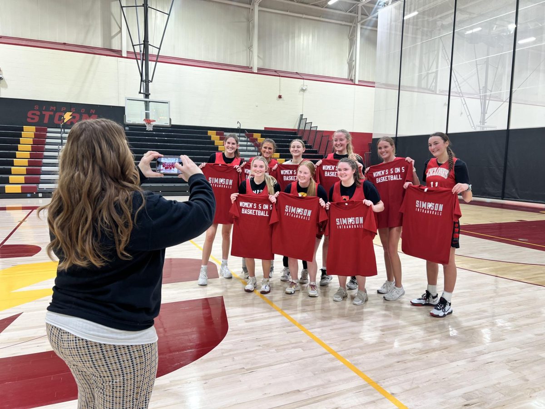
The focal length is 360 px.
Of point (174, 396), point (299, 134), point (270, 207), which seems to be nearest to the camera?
point (174, 396)

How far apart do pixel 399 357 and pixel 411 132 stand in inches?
527

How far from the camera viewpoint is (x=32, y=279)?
3918 mm

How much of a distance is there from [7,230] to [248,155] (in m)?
9.16

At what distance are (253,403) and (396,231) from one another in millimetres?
2208

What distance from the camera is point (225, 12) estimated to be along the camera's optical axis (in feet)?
52.9

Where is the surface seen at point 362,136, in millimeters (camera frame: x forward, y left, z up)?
(18250, -4511, 3397)

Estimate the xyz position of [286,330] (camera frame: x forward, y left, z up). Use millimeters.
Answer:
(2879, -109, -995)

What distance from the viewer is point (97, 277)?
3.44 feet

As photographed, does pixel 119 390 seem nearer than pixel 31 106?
Yes

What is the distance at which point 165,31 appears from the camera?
14.5m

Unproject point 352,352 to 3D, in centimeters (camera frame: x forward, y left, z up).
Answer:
(255, -56, -104)

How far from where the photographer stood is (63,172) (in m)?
1.04

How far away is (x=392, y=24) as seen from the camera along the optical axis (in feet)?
49.4

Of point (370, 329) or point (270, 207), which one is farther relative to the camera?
point (270, 207)

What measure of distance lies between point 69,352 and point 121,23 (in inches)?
637

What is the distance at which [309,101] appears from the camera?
17.2 m

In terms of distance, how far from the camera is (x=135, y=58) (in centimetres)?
1393

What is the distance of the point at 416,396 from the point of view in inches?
81.1

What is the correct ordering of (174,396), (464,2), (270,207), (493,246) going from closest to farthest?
(174,396) < (270,207) < (493,246) < (464,2)

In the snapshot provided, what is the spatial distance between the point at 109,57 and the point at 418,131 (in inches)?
481

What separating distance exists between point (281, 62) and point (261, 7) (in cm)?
253

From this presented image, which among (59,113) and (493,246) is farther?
(59,113)
